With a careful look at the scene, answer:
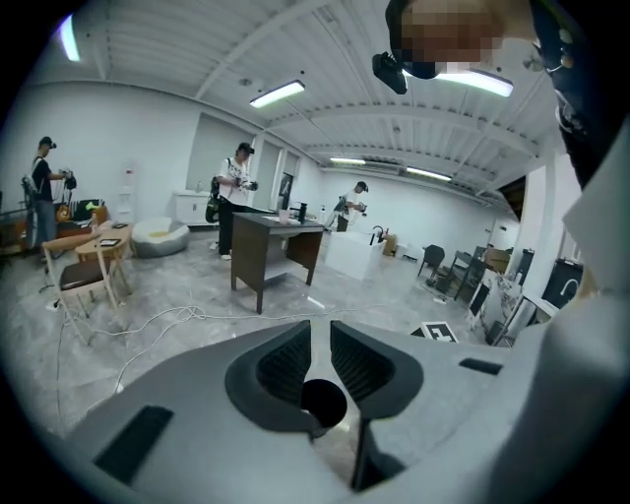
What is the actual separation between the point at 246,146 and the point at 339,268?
2126 millimetres

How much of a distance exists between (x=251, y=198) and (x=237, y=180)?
2.15m

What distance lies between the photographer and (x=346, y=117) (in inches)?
89.76

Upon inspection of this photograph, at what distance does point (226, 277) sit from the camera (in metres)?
1.42

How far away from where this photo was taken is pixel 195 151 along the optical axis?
2.14 meters

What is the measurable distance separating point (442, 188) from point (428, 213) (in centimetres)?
82.8

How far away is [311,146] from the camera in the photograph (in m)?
3.97

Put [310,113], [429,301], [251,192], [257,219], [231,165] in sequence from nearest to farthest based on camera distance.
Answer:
[257,219] < [231,165] < [429,301] < [310,113] < [251,192]

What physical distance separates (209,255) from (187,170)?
2029mm

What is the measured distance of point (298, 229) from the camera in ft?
3.78

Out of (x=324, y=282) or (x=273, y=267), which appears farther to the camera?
(x=324, y=282)

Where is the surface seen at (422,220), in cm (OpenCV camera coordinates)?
(318.9, -87.5, 390.7)

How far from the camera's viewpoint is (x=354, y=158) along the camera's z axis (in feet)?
12.17

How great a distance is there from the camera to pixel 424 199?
3.78 m

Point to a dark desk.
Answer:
(272, 246)

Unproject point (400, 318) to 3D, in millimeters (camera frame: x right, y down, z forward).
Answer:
(887, 739, 1391)

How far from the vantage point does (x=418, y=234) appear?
4.02 metres

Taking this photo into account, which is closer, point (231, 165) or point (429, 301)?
point (231, 165)
